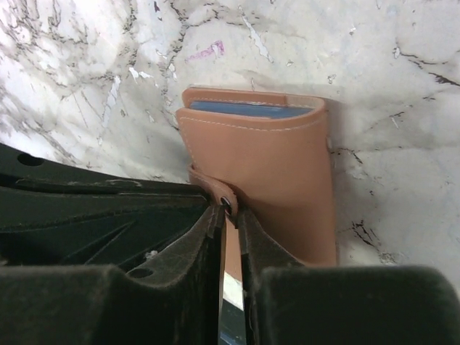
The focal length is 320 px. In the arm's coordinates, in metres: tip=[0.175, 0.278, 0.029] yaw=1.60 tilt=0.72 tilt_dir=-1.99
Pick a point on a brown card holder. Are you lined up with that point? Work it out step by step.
Brown card holder: pixel (261, 165)
Where the gripper would land if it went straight down: (232, 212)
Offset right in the image ≈ 0.015 m
Offset up in the image ≈ 0.031 m
Image right, in the arm's axes = (cos(yaw), sin(yaw)) = (cos(1.60), sin(1.60)) = (-0.029, 1.000)
Image up, in the arm's axes = (-sin(yaw), cos(yaw)) = (-1.000, -0.029)
Move = offset right × image right + offset up × image up = 0.015 × (-0.029, 1.000) + 0.031 × (-1.000, -0.029) = (-0.031, 0.014) m
Target = tip + move = (0.175, 0.278) + (-0.031, 0.014) = (0.144, 0.292) m
Distance to move = √((-0.031)² + 0.014²) = 0.034 m
Lined up (within 0.02 m)? 0.034 ≥ 0.02, so no
